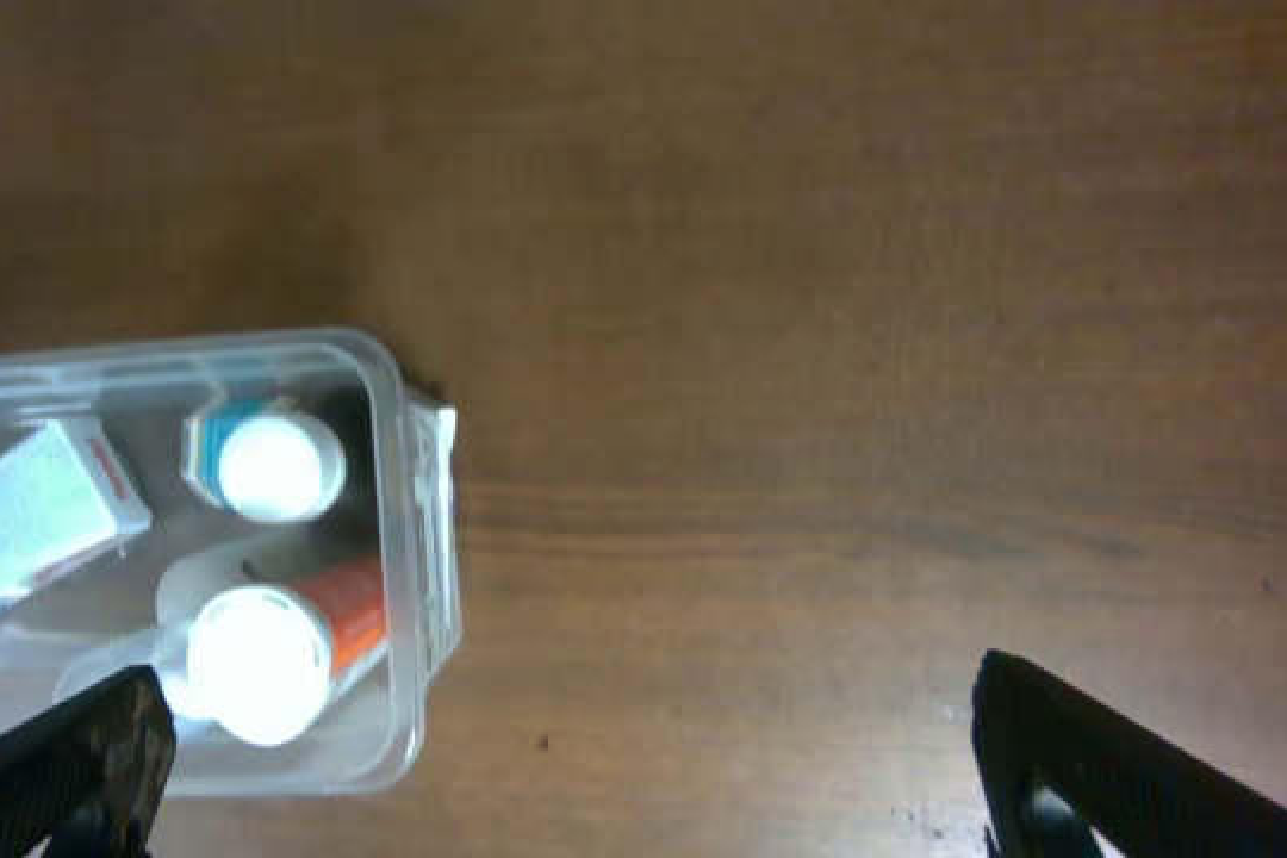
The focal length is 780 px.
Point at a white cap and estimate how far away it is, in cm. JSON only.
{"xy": [280, 465], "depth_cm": 20.5}
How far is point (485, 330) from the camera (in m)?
0.317
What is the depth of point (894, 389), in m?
0.293
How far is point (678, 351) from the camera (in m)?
0.305
